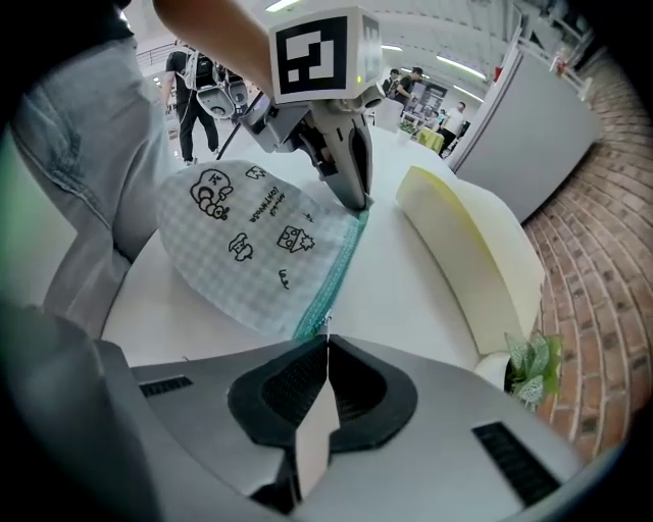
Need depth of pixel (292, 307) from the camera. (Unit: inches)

4.1in.

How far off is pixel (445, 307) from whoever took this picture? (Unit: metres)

0.141m.

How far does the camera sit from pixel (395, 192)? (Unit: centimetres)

24.2cm.

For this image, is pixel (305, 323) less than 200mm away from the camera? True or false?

True.

